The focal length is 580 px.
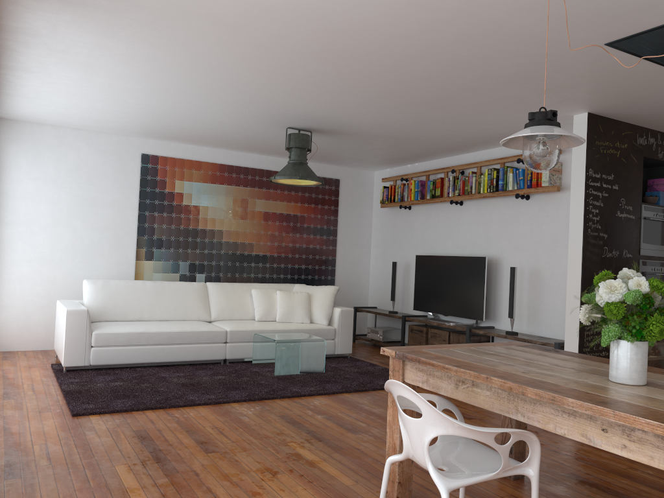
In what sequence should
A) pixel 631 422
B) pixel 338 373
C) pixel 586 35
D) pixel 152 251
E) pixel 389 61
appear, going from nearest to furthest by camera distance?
1. pixel 631 422
2. pixel 586 35
3. pixel 389 61
4. pixel 338 373
5. pixel 152 251

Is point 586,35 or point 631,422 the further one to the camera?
point 586,35

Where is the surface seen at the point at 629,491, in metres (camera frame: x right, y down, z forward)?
(1.58, 1.29, 3.07)

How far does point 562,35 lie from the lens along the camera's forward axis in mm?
3301

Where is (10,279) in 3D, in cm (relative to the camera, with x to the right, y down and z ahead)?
(-348, 33, 623)

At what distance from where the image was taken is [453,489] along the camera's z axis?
2.04 metres

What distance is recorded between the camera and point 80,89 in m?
4.90

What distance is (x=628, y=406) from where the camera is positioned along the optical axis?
5.97ft

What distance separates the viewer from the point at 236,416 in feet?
13.5

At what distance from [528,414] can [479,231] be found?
15.5ft

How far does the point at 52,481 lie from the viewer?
9.28 feet

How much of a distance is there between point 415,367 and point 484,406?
1.49 feet

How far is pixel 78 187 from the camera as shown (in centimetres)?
656

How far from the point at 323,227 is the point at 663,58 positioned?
5.10m

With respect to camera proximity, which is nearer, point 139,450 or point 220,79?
point 139,450

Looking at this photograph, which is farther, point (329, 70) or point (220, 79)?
point (220, 79)

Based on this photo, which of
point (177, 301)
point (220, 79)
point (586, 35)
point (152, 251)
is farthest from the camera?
point (152, 251)

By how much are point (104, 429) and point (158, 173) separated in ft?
13.0

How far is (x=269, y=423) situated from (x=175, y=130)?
370 centimetres

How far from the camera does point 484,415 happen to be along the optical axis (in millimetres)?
4475

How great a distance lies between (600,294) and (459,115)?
3.25 metres

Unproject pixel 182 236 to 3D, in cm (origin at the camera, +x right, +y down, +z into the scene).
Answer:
(-186, -16, 715)

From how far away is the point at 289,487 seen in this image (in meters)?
2.89
